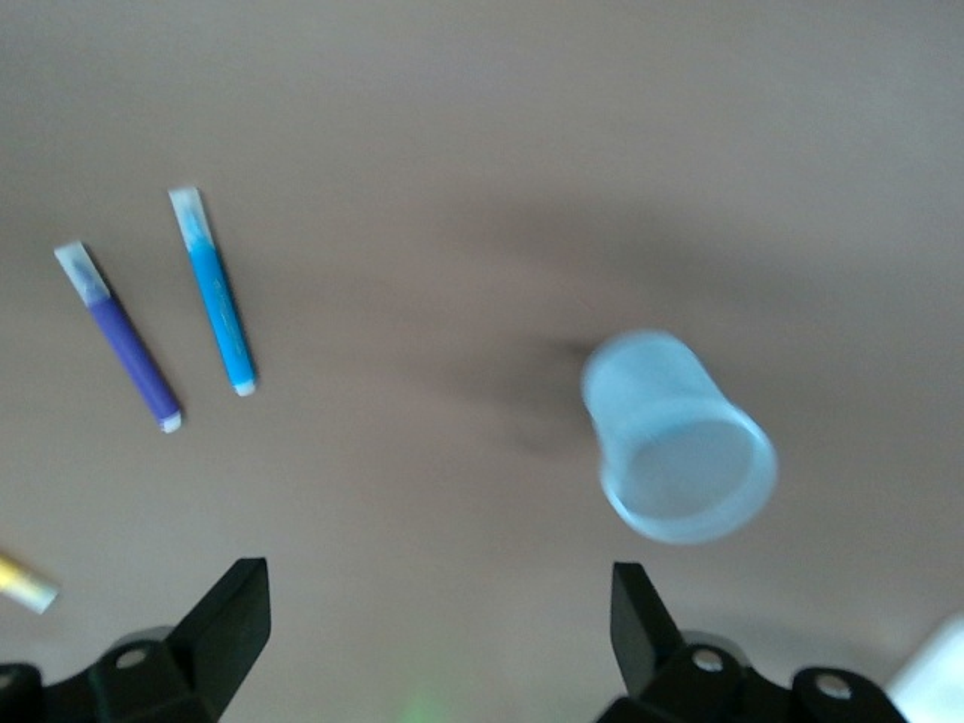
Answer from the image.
1. To shift the view from the blue marker at [186, 199] toward the cup, should the camera pan left or right?
Right.
2. Which direction, right or left from the camera's perspective, does the purple marker at [106, 309] travel if someone pushes it directly toward the cup?
Right.
3. Scanning this image left to right, as in English, would you reach the purple marker at [106, 309] after or before the centre?
Before.
